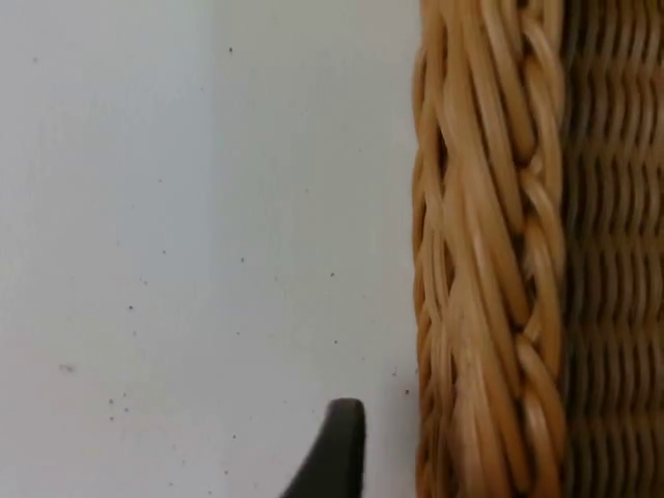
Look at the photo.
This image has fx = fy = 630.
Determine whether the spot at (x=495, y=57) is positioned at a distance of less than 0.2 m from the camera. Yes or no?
yes

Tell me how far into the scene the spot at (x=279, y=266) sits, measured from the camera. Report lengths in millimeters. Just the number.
144

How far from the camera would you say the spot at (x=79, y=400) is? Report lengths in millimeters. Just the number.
130

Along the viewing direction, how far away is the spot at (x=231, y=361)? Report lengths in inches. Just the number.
5.5

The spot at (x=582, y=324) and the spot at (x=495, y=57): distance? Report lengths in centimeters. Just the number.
7.4

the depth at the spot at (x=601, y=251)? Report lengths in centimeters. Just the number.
16.0

